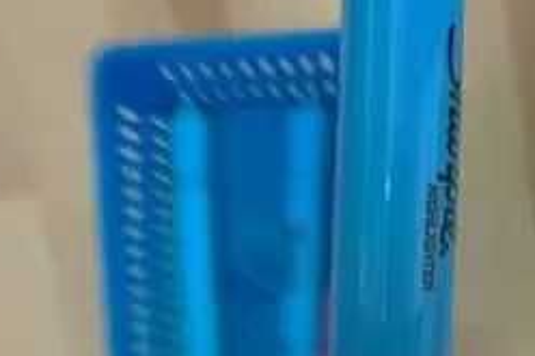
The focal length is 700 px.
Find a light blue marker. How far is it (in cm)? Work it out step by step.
Location: (391, 214)
Opposite edges: (334, 235), (455, 241)
Apparent size = √((455 - 334)² + (241 - 235)²) = 121 px
Physical size ≈ 1.6 cm
Depth = focal length · physical size / apparent size = 700 · 1.6 / 121 = 9.3 cm
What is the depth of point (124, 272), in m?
0.242
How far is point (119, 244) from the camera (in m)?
0.239
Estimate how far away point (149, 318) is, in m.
0.261
